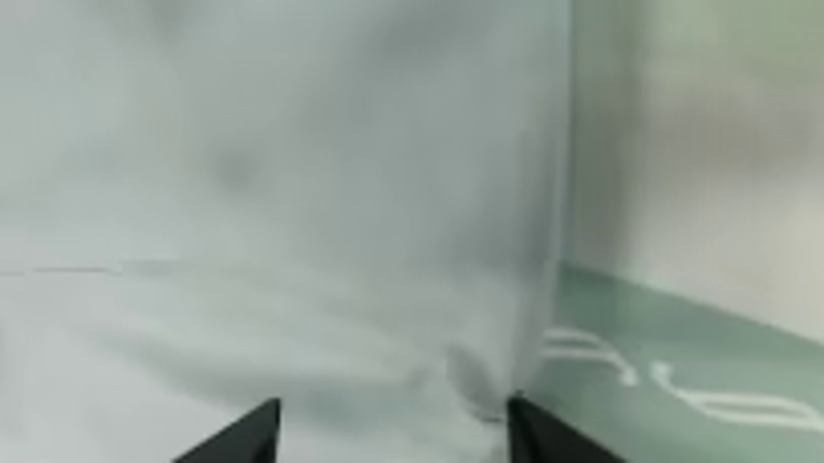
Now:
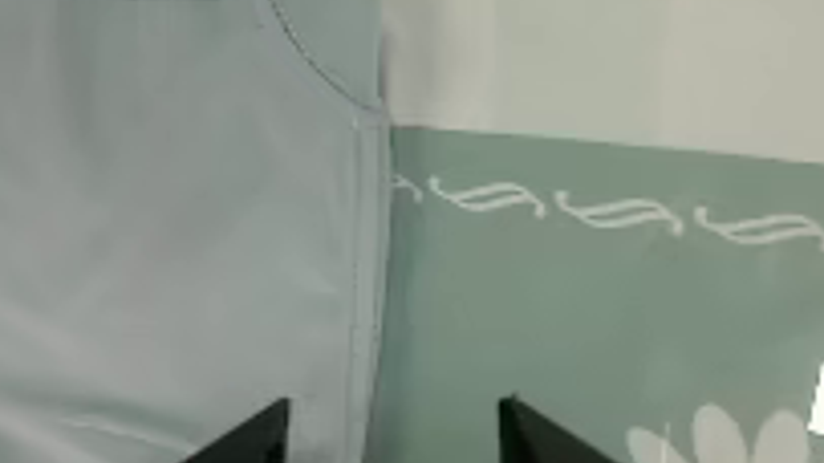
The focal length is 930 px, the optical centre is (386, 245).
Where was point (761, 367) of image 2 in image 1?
out of view
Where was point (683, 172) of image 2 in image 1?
out of view
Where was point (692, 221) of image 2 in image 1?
out of view
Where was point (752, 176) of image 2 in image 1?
out of view
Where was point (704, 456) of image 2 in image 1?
out of view
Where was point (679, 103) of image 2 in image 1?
out of view
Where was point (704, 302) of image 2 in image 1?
out of view
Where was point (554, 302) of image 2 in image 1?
out of view
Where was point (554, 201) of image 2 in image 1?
out of view
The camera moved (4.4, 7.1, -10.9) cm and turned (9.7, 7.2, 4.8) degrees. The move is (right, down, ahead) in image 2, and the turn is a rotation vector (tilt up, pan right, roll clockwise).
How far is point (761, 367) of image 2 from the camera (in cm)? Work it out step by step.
In image 1: out of view, so can't triangulate
Depth by eye ≈ 25.9 cm
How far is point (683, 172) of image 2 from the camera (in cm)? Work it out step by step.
In image 1: out of view, so can't triangulate
Depth by eye ≈ 23.9 cm
